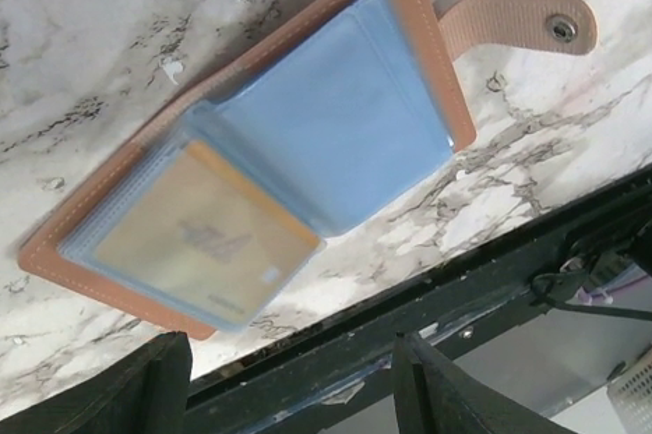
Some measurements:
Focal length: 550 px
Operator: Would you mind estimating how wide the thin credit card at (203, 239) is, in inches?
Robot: Something like 2in.
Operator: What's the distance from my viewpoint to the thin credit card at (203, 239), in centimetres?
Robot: I'd estimate 21cm.
